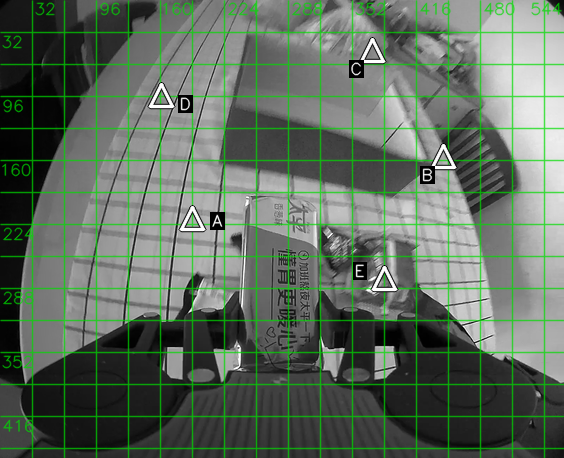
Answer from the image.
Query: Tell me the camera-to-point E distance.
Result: It's 0.275 meters away.
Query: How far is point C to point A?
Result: It's about 0.610 meters.
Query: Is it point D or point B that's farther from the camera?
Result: That's point B.
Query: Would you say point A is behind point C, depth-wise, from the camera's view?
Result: nope
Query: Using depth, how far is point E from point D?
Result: Somewhere around 0.421 meters.
